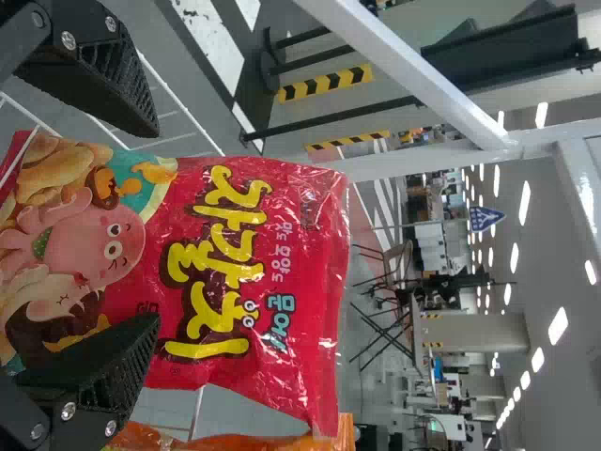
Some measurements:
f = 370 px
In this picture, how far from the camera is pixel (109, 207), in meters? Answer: 0.215
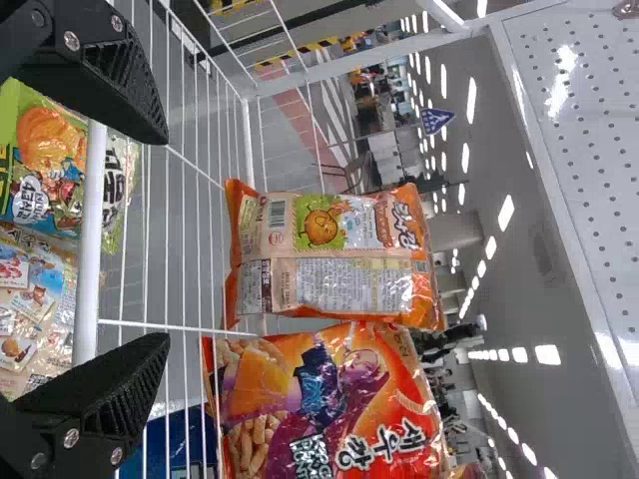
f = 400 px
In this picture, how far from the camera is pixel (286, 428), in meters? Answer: 0.344
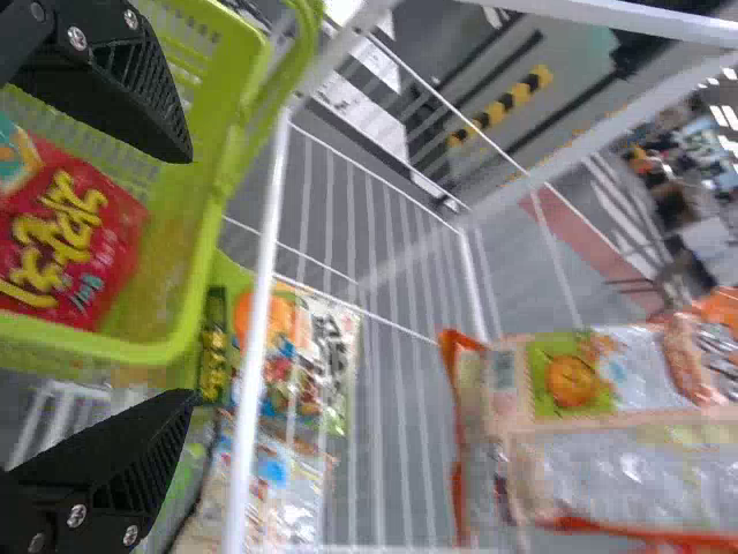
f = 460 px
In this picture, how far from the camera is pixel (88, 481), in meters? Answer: 0.102
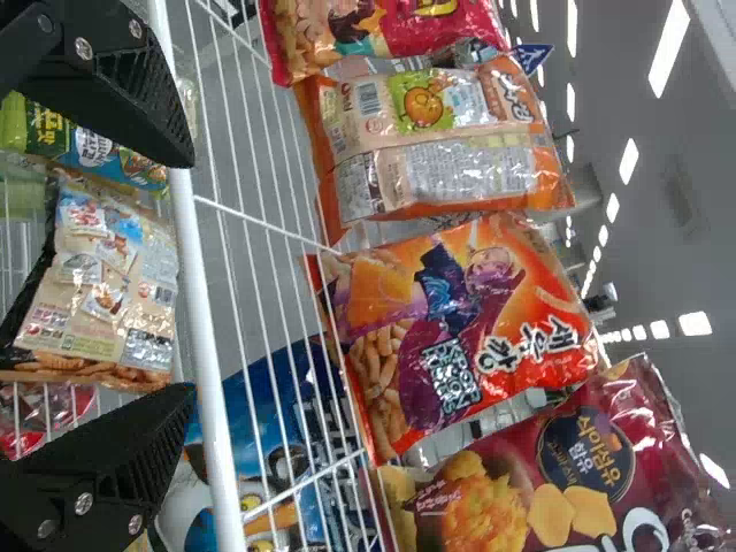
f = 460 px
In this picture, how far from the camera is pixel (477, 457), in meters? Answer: 0.341
